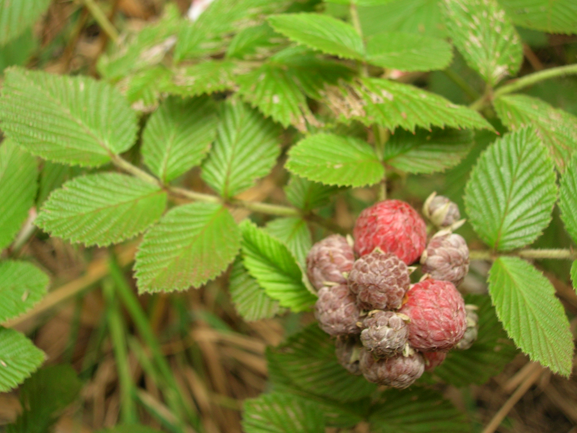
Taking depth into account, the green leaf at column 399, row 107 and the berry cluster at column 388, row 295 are 3.9 centimeters apart.
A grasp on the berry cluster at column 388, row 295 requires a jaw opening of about 2.7 centimeters.
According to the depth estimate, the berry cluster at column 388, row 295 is 9.8 centimeters from the camera.
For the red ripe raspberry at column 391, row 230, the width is 1.2 centimeters.
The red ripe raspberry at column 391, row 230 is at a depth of 10.5 centimeters.
